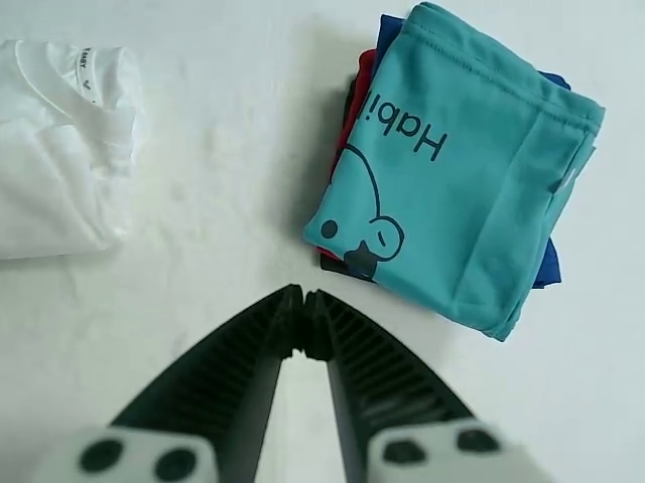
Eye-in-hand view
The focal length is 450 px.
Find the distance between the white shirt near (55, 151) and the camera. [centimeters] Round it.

29 cm

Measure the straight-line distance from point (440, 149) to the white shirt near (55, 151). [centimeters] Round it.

25 cm

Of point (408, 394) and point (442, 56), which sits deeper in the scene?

point (442, 56)

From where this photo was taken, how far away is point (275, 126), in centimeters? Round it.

33 cm

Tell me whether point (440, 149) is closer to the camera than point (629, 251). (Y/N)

Y

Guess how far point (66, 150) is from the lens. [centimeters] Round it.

30 cm

